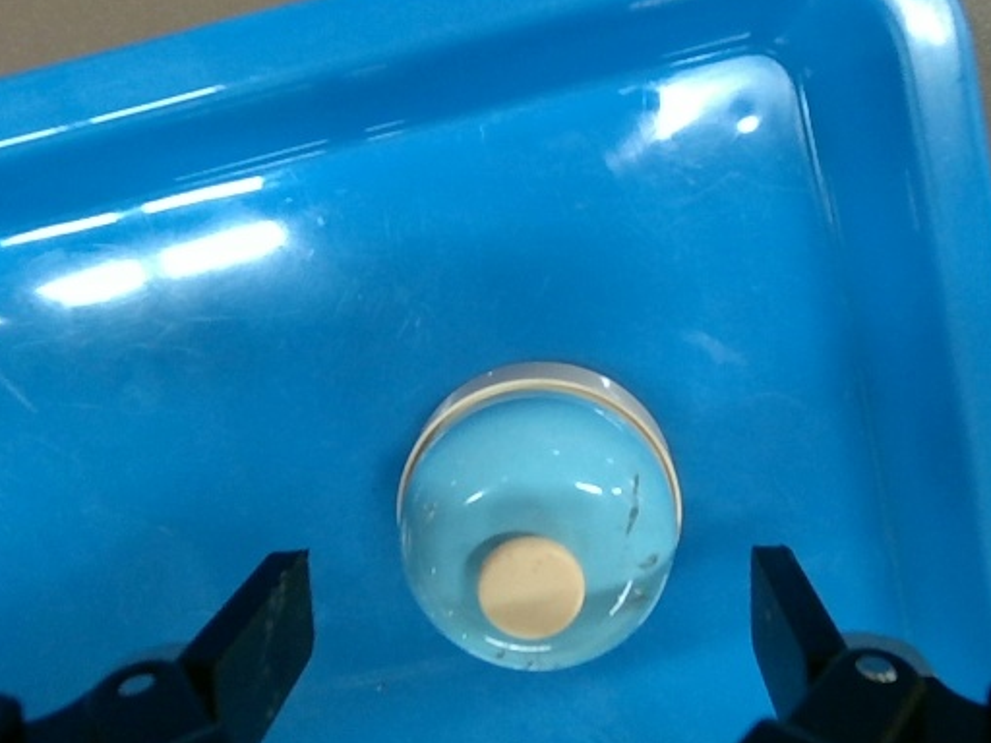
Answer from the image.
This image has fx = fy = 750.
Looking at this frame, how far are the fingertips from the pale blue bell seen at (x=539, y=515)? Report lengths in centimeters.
Approximately 3 centimeters
